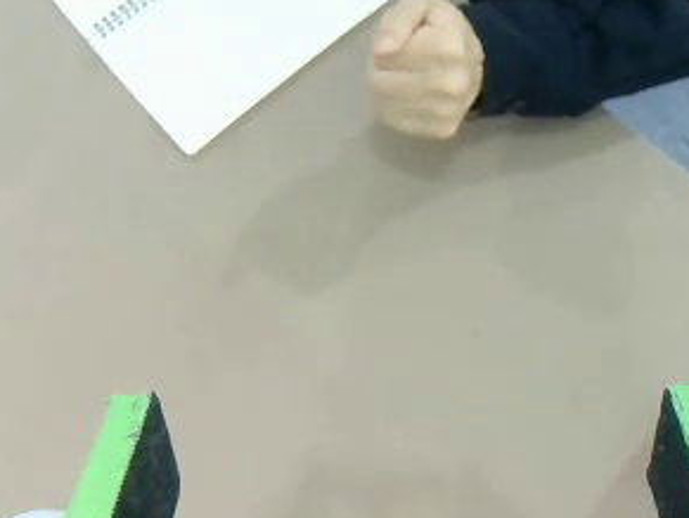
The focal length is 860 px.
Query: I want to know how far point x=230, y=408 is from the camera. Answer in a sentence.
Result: The distance from the camera to point x=230, y=408 is 0.587 m.
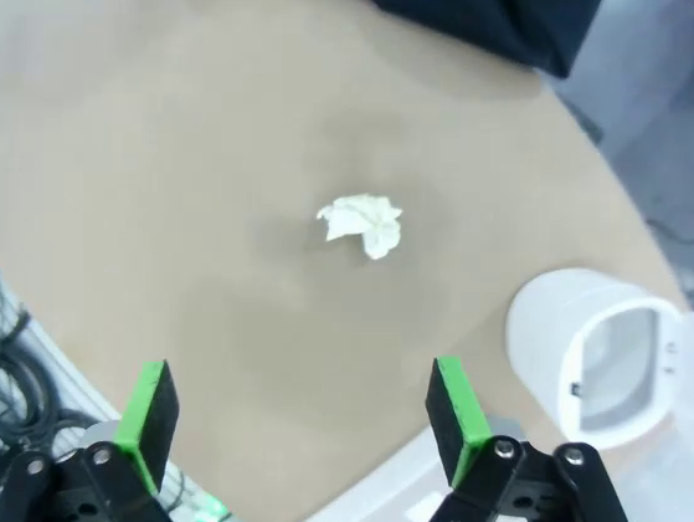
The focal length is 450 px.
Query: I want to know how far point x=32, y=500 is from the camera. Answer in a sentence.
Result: The distance from the camera to point x=32, y=500 is 0.070 m.
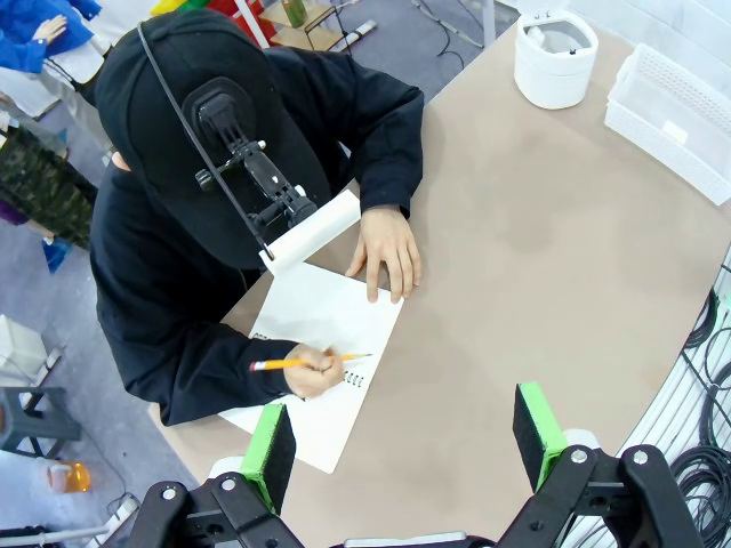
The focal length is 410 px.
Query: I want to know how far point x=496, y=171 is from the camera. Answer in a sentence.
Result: The distance from the camera to point x=496, y=171 is 0.638 m.
